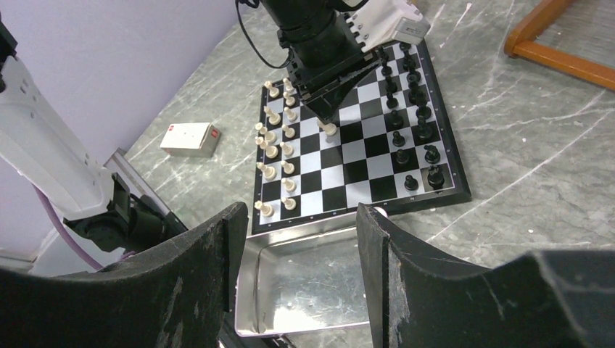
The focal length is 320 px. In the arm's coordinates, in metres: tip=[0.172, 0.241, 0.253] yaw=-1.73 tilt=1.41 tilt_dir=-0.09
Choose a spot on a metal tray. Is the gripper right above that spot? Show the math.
Metal tray: pixel (299, 280)
Going straight down, the gripper lands at: (398, 293)
Offset right in the picture ≈ -0.119 m
Offset up in the picture ≈ 0.022 m
Picture right, in the arm's axes = (cos(yaw), sin(yaw)) = (cos(-1.73), sin(-1.73)) = (-0.159, -0.987)
Picture up, in the arm's axes = (-sin(yaw), cos(yaw)) = (0.987, -0.159)
Move = offset right × picture right + offset up × picture up = -0.119 × (-0.159, -0.987) + 0.022 × (0.987, -0.159) = (0.041, 0.114) m
Target = tip + move = (0.172, 0.241) + (0.041, 0.114) = (0.213, 0.355) m
Length of the move = √(0.041² + 0.114²) = 0.121 m
Lined up (within 0.02 m)? 0.121 ≥ 0.02, so no
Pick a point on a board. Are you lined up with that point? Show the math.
Board: pixel (349, 173)
Going straight down, the gripper lands at: (398, 293)
Offset right in the picture ≈ -0.042 m
Offset up in the picture ≈ 0.151 m
Picture right, in the arm's axes = (cos(yaw), sin(yaw)) = (cos(-1.73), sin(-1.73)) = (-0.159, -0.987)
Picture up, in the arm's axes = (-sin(yaw), cos(yaw)) = (0.987, -0.159)
Move = offset right × picture right + offset up × picture up = -0.042 × (-0.159, -0.987) + 0.151 × (0.987, -0.159) = (0.156, 0.017) m
Target = tip + move = (0.172, 0.241) + (0.156, 0.017) = (0.328, 0.258) m
Length of the move = √(0.156² + 0.017²) = 0.157 m
Lined up (within 0.02 m)? 0.157 ≥ 0.02, so no
